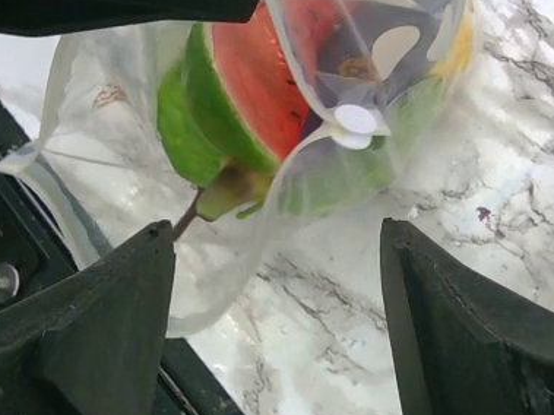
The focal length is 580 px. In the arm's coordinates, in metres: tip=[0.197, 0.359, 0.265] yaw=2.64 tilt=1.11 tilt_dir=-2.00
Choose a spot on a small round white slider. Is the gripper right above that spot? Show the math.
Small round white slider: pixel (357, 122)
Spot straight below the gripper: (348, 273)
Offset right in the picture ≈ 0.019 m
Offset up in the picture ≈ 0.045 m
Picture right, in the arm's axes = (cos(yaw), sin(yaw)) = (cos(2.64), sin(2.64)) = (-0.877, 0.481)
Picture up, in the arm's axes = (-sin(yaw), cos(yaw)) = (-0.481, -0.877)
Move = offset right × picture right + offset up × picture up = 0.019 × (-0.877, 0.481) + 0.045 × (-0.481, -0.877) = (-0.038, -0.030) m
Target = tip + move = (0.197, 0.359) + (-0.038, -0.030) = (0.159, 0.329) m
Length of the move = √((-0.038)² + (-0.030)²) = 0.048 m
Lined up (within 0.02 m)? 0.048 ≥ 0.02, so no
